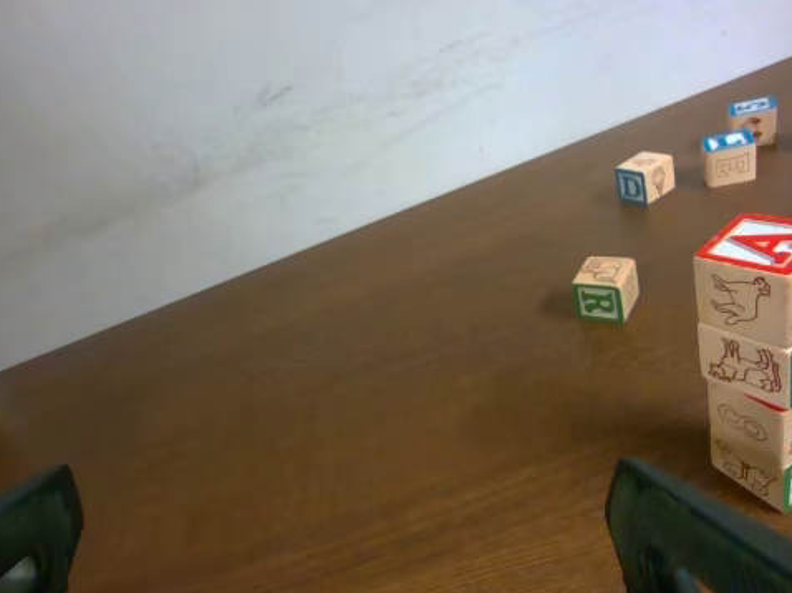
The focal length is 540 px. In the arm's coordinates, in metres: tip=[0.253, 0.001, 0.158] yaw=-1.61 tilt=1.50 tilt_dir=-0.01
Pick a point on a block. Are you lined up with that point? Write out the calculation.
Block: at (767, 262)
Going straight down, the gripper lands: below the image
Error right in the image ~ 0.126 m
Error up in the image ~ 0.088 m
Image right, in the arm's axes = (cos(yaw), sin(yaw)) = (cos(-1.61), sin(-1.61)) = (-0.039, -0.999)
Image up, in the arm's axes = (-sin(yaw), cos(yaw)) = (0.999, -0.039)
Move = error right * image right + error up * image up = 0.126 * (-0.039, -0.999) + 0.088 * (0.999, -0.039) = (0.083, -0.129) m
Target = tip + move = (0.253, 0.001) + (0.083, -0.129) = (0.336, -0.128) m
Distance to move = sqrt(0.083**2 + (-0.129)**2) = 0.153 m
Lined up (within 0.02 m)? 0.153 >= 0.02, so no
